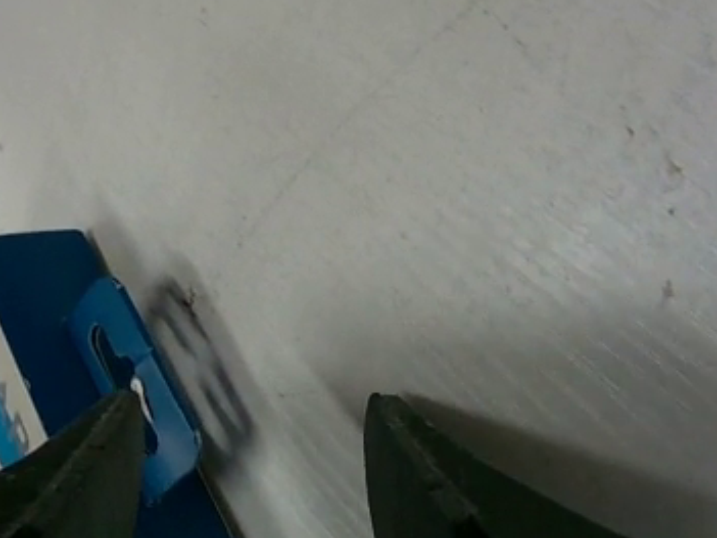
Depth order question: does the surface at [691, 25] come after the surface at [421, 213] going away from the camera? (Y/N)
Answer:
N
How much distance separates the camera from the surface at [203, 485] in cm? Round it.
Answer:
19 centimeters
between the surface at [501, 510] and the surface at [568, 342] which is further from camera
Answer:
the surface at [568, 342]
What is the distance between the camera and the surface at [438, 123] in cm? Round it.
Answer:
14 centimeters
From the camera, how far is the surface at [617, 242] in cm? Round it.
Answer:
12 centimeters
